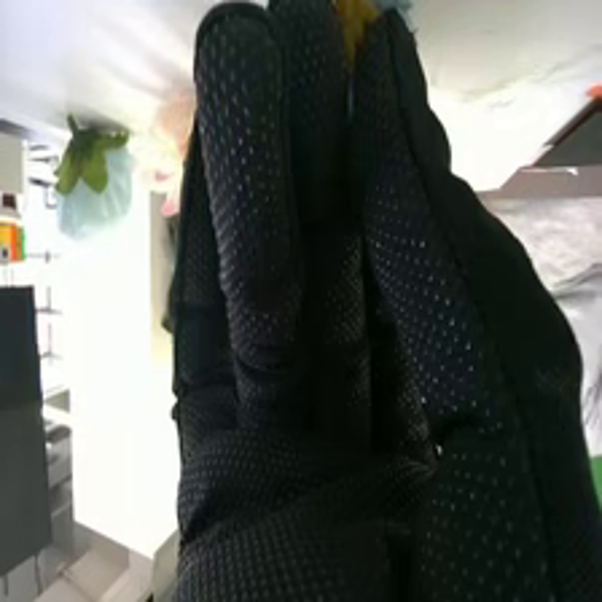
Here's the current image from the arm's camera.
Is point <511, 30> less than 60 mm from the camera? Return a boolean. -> false
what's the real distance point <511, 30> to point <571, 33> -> 16 mm
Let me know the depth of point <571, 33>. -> 92 mm
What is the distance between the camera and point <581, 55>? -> 101 mm
